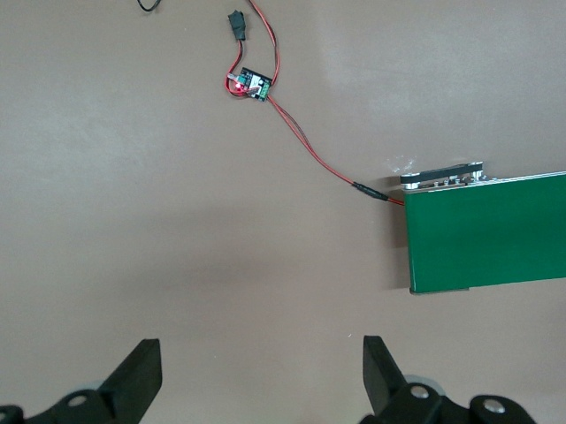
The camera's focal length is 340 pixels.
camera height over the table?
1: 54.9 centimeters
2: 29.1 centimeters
1
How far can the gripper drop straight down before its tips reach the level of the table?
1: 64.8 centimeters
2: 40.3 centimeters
2
